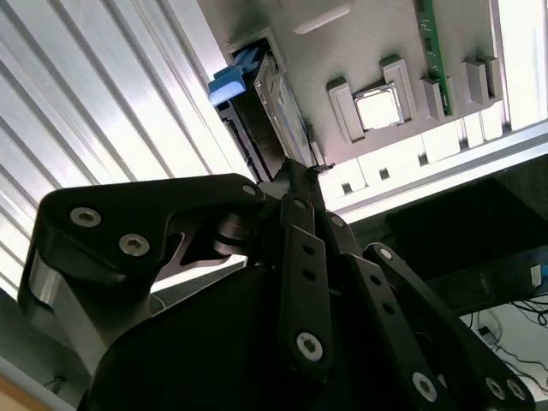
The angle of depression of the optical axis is 59 degrees.
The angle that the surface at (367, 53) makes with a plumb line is 90 degrees.
